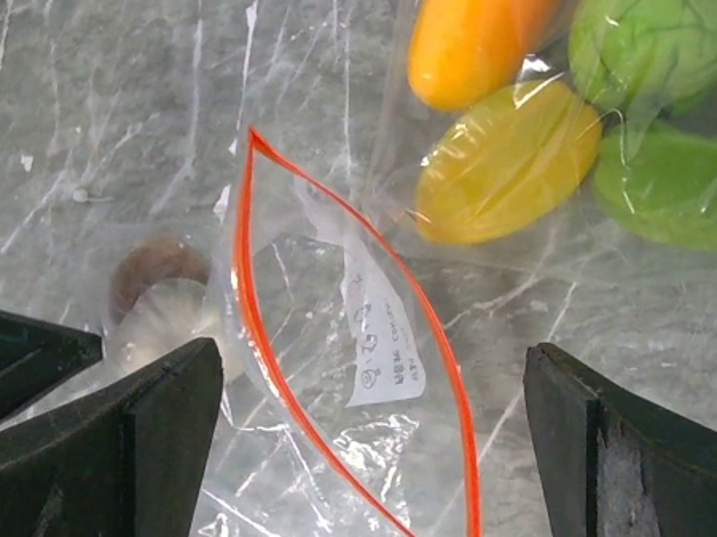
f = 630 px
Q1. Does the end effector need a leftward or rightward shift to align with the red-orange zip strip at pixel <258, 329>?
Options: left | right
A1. left

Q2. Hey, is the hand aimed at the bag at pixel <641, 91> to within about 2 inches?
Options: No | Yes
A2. No

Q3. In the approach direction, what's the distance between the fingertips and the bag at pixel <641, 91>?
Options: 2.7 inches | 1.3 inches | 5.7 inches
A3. 5.7 inches

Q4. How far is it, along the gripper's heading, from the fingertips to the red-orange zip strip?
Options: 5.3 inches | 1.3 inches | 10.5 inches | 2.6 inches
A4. 5.3 inches

